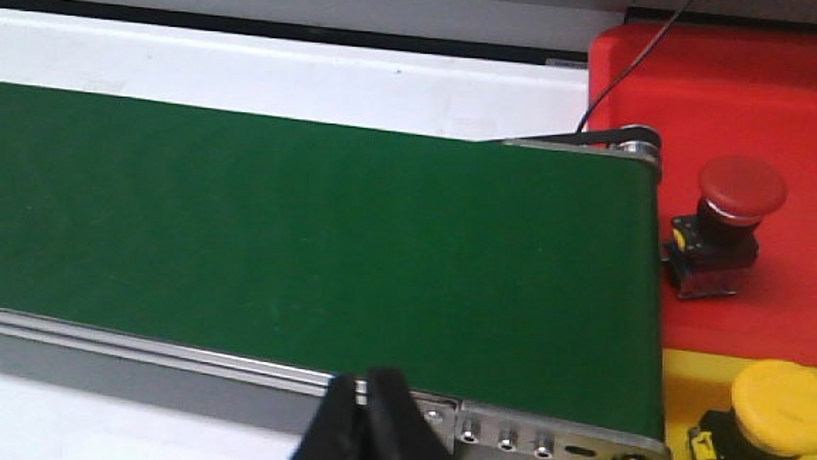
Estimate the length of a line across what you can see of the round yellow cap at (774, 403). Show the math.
Real span ~ 3.6 cm
Endpoints: (774, 359), (774, 453)
Span in the image = 453 - 359 = 94 px
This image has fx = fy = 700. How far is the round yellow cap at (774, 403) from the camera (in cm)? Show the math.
Depth = focal length * real span / span in the image = 700 * 3.6 / 94 = 26.8 cm
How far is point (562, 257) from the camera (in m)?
0.32
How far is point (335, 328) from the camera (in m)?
0.30
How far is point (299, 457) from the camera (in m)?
0.09
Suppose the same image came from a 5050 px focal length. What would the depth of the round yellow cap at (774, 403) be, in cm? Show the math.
Depth = focal length * real span / span in the image = 5050 * 3.6 / 94 = 193.4 cm
